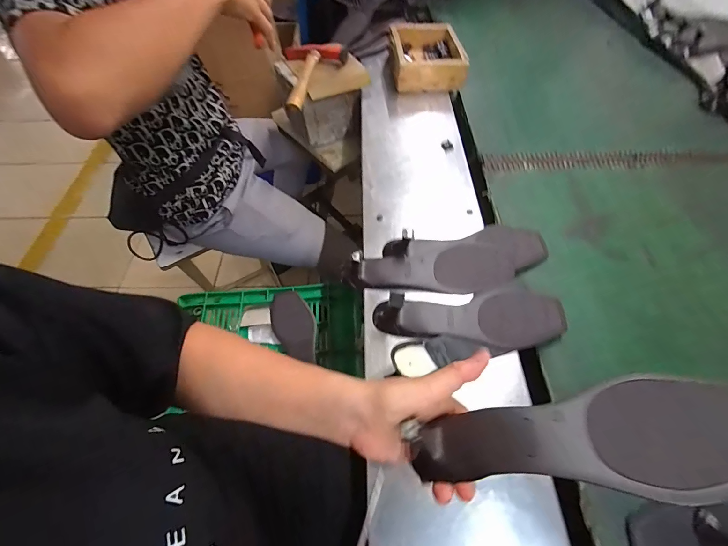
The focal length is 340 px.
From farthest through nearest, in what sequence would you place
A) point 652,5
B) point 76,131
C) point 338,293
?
point 652,5
point 338,293
point 76,131

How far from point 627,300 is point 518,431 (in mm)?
368

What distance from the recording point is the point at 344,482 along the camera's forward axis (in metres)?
0.403

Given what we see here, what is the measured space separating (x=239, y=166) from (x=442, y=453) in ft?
2.321

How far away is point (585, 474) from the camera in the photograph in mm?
216

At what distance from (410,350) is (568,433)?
0.604ft

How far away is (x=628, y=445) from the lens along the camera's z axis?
225 mm

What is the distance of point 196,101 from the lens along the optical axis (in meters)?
0.655

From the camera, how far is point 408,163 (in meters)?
0.645

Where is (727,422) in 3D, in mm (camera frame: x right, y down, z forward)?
(244, 100, 228)

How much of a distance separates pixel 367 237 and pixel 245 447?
0.333 metres

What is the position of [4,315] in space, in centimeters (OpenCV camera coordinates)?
(-18.4, 2.2, 17.4)

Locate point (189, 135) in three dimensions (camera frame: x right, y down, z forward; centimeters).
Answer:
(-33.2, -26.1, 64.4)

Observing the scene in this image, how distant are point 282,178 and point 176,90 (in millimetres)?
612

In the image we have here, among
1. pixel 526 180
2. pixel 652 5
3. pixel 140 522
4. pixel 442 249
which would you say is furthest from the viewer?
pixel 652 5

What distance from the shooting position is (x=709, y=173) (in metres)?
0.645

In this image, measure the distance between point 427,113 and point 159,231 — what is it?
65.7cm

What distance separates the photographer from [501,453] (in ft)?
0.793

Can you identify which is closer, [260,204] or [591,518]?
[591,518]

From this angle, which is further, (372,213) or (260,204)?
(260,204)

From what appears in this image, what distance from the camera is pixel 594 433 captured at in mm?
232

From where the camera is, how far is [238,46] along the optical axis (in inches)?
51.20
